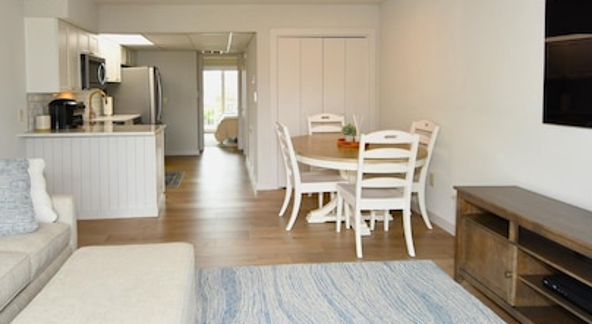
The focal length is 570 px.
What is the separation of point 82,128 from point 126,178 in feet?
2.67

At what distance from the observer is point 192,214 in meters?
5.46

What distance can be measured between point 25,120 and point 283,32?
2.95m

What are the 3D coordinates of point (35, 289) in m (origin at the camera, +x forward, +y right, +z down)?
(2.68, -1.25, 0.62)

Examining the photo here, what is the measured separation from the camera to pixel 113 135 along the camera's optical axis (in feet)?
17.0

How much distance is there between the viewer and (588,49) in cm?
293

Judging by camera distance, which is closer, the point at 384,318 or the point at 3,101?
the point at 384,318

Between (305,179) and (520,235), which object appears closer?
(520,235)

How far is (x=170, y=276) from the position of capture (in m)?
2.34

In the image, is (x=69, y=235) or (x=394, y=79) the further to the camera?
(x=394, y=79)

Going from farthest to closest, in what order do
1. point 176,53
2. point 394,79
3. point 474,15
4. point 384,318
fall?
point 176,53 → point 394,79 → point 474,15 → point 384,318

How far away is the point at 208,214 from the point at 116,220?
0.86 m

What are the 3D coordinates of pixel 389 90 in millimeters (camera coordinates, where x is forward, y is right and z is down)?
(6300, 1015, -786)

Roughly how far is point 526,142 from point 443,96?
1367 mm

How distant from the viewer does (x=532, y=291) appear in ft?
9.69

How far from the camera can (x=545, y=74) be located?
3.31 m

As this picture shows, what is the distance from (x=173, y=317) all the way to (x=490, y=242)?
1932 mm

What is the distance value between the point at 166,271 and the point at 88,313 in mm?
470

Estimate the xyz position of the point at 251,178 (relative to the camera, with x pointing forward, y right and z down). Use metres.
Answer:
(7.54, -0.60, 0.22)

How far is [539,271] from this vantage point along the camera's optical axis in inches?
116

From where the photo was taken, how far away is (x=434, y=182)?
16.9 feet

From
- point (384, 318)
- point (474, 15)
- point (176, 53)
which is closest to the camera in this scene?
point (384, 318)

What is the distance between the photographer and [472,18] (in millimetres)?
4239
